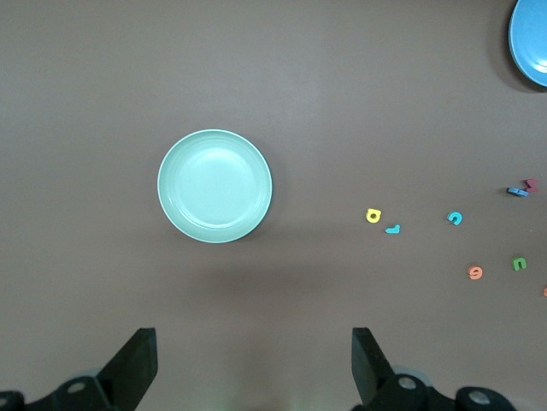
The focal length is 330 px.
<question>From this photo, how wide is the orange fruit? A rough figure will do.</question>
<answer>I'd need a view that shows the orange fruit, and this one doesn't.</answer>
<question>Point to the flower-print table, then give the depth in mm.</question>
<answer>I don't see a flower-print table.</answer>
